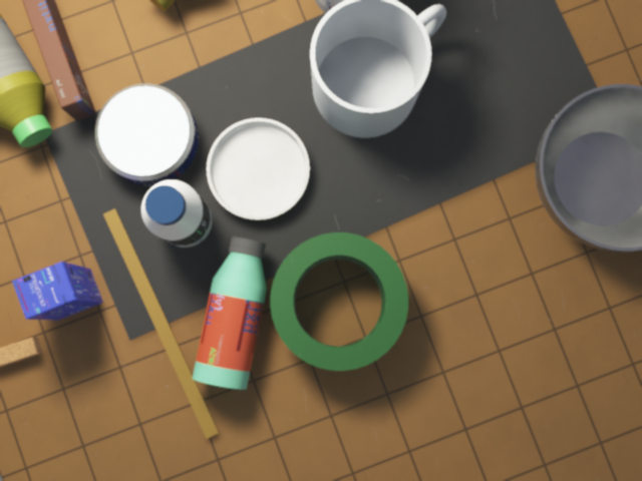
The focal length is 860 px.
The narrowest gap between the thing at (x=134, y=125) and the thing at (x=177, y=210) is 0.012 meters.
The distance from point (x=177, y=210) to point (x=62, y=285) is 0.109 meters.
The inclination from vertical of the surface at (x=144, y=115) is 90 deg.
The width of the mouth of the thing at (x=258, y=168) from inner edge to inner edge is 0.085 meters.
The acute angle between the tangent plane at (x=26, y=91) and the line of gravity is 39 deg.
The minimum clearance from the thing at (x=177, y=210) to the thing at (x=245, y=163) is 0.010 meters.
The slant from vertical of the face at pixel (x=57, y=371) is 90 deg.
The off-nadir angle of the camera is 6 deg.
